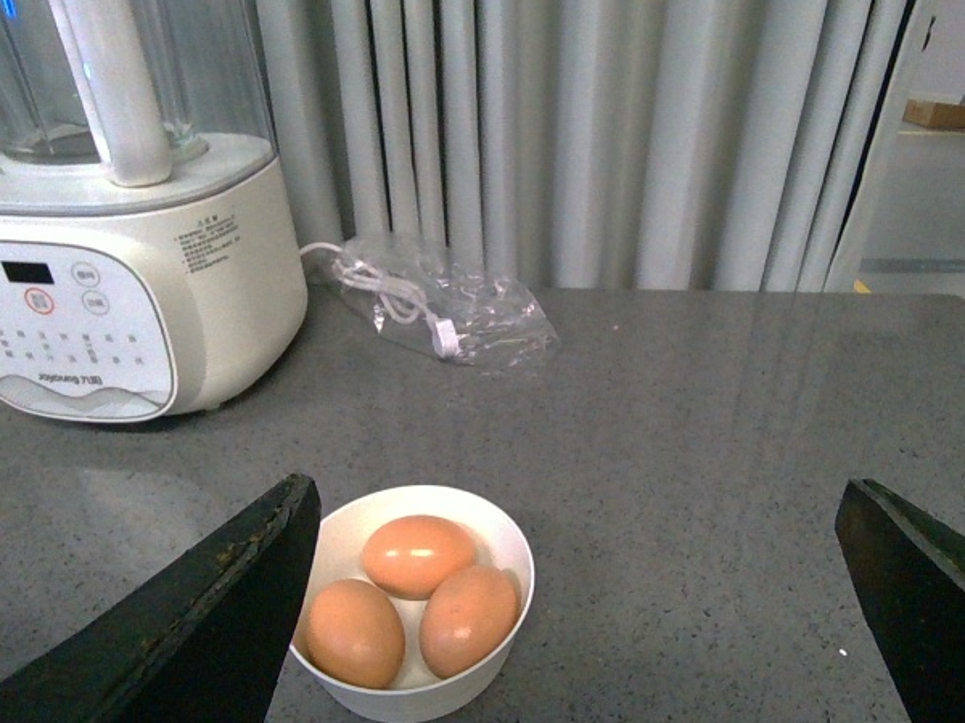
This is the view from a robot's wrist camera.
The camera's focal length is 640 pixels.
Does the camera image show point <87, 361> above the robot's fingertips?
yes
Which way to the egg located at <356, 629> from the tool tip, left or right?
left
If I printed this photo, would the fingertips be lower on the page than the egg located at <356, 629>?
no
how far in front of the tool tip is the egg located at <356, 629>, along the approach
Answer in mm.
107 millimeters
